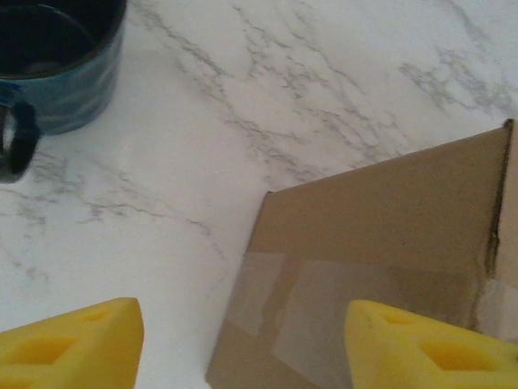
**During a right-to-left gripper sweep in the camera's view, is the mug at x=35, y=54 reached before or after the gripper's present spot?**
After

**If I poke the mug at x=35, y=54 on its left side, will it slide toward the centre of the photo?**
Yes

